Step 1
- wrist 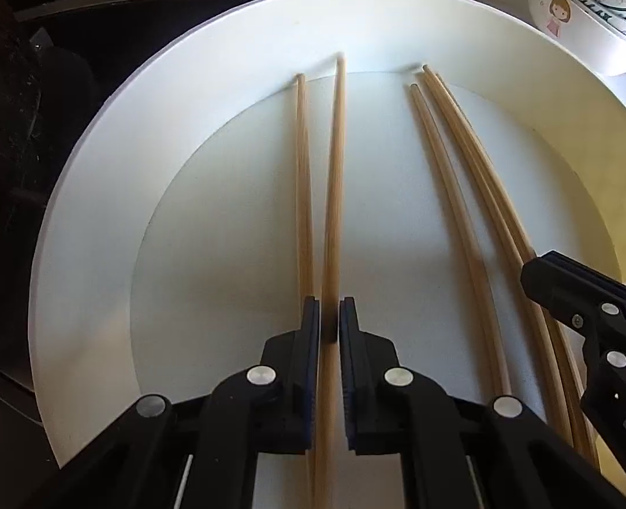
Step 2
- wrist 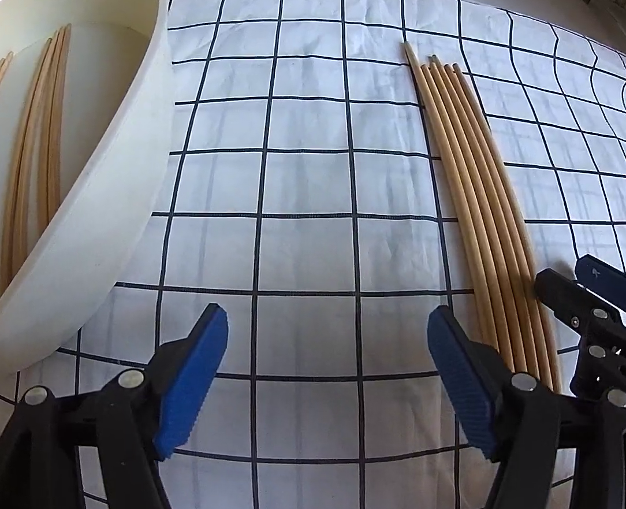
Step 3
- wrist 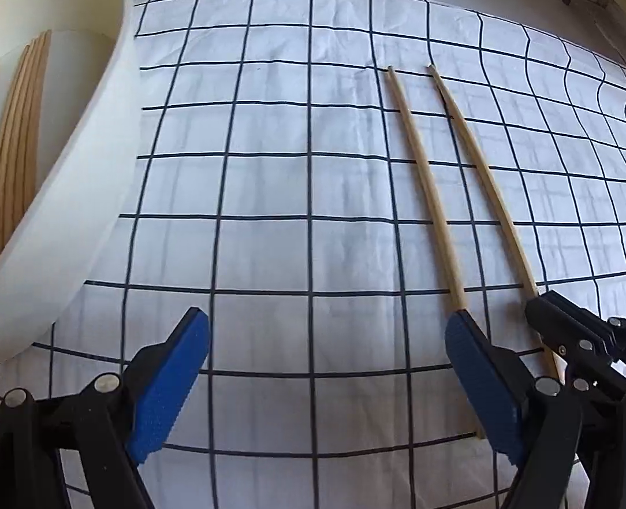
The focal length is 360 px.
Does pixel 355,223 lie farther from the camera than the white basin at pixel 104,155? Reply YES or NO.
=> YES.
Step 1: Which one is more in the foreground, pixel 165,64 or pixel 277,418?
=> Pixel 277,418.
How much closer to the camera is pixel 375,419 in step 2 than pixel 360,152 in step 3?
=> 51 millimeters.
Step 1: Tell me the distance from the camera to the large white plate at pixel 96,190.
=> 114 millimeters.
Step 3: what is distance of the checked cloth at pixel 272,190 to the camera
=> 185 millimeters.
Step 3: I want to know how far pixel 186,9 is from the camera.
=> 220 millimeters.
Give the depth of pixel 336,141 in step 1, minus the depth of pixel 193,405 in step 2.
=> 80 millimeters.
